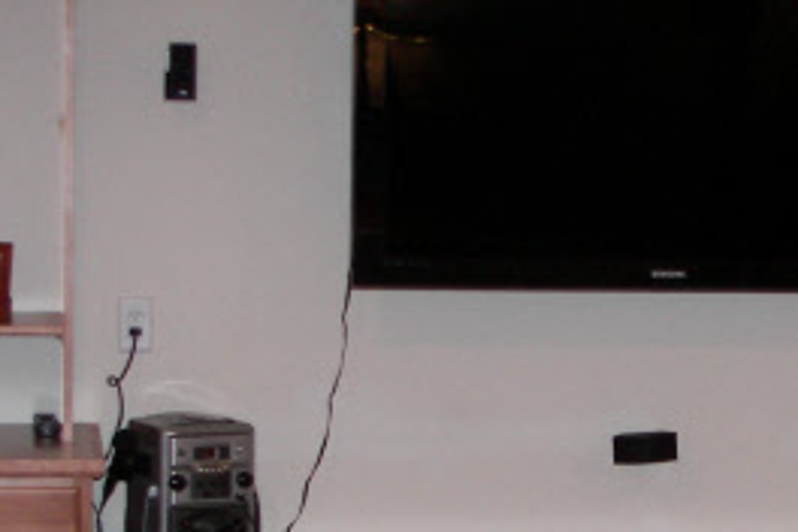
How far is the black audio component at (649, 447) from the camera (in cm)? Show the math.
Edge pixels: (611, 450), (678, 446)
Real span ≈ 15.0 cm
Apparent span = sqrt((678 - 611)^2 + (450 - 446)^2) = 67 px
Focal length ≈ 2190 px
Distance = focal length * real span / apparent span = 2190 * 15.0 / 67 = 490.3 cm
